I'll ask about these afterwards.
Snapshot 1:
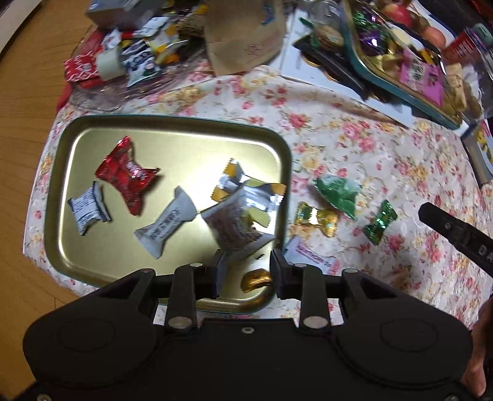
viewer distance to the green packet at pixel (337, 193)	24.8 centimeters
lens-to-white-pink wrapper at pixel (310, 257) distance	25.0 centimeters
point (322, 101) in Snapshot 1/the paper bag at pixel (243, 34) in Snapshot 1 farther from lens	point (322, 101) in Snapshot 1
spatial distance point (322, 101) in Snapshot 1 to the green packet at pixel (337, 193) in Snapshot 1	13.2 centimeters
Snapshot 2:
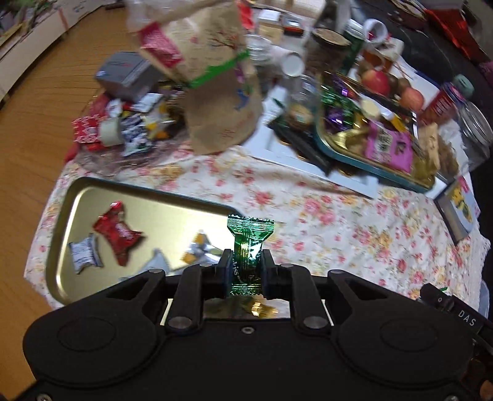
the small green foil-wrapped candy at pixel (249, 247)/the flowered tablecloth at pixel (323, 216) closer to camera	the small green foil-wrapped candy
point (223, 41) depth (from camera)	27.2 centimeters
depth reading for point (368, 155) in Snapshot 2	35.1 centimeters
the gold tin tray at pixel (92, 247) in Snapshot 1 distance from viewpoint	24.1 centimeters
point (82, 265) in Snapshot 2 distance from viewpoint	26.5 centimeters
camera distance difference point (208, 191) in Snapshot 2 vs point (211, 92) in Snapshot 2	5.4 centimeters
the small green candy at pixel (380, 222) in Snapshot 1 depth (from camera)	26.7 centimeters
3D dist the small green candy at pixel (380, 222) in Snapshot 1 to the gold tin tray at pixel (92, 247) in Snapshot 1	37.6 centimeters
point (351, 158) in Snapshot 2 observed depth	33.2 centimeters
